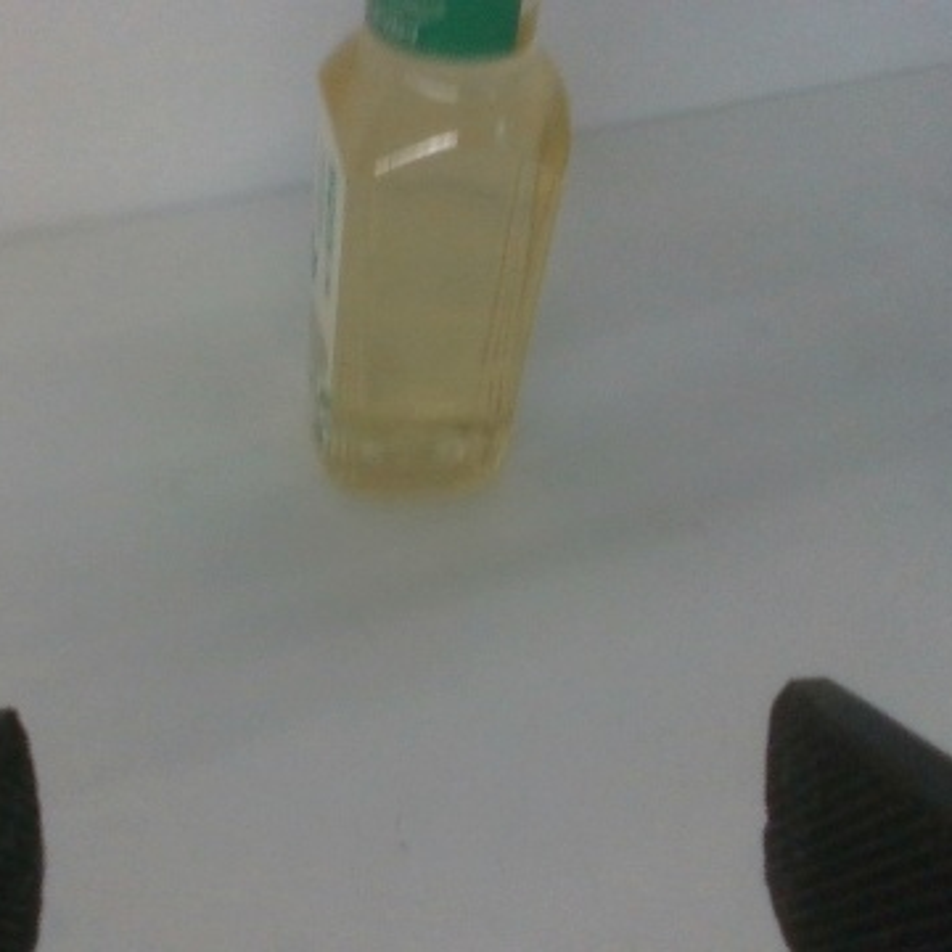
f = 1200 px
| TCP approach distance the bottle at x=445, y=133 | 20.4 cm. |
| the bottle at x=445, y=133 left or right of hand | Right. |
